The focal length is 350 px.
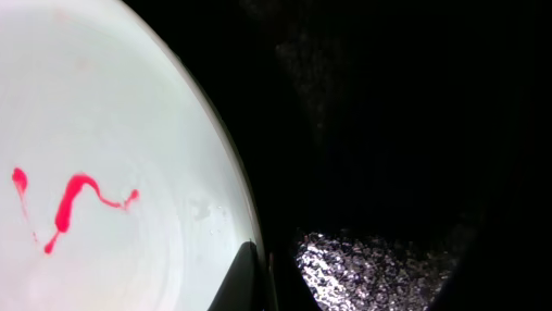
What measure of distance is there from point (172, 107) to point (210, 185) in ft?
0.08

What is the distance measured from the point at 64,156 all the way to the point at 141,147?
31 mm

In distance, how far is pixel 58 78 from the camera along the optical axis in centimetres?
10.7

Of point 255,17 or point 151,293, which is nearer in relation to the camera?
point 255,17

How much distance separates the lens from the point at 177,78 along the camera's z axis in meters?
0.10

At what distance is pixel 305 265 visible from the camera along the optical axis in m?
0.11

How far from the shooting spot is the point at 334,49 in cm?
9.5

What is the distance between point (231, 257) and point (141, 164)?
0.130ft

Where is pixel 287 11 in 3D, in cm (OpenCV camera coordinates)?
(0.3, -4.0, 9.5)

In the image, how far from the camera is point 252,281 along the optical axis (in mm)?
72

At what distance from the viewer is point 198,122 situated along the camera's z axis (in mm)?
99

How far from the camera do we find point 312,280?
0.373 ft

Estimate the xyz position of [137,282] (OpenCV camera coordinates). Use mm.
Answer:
(-48, 44, 120)

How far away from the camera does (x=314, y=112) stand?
0.10m

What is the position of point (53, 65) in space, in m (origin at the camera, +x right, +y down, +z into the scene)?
(-0.071, -0.028, 0.106)

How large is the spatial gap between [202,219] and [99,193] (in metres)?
0.04

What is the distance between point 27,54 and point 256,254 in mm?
97

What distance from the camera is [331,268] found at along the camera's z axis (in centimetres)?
11.1

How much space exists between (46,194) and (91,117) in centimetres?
3.8

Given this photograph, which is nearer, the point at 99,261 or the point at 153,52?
the point at 153,52
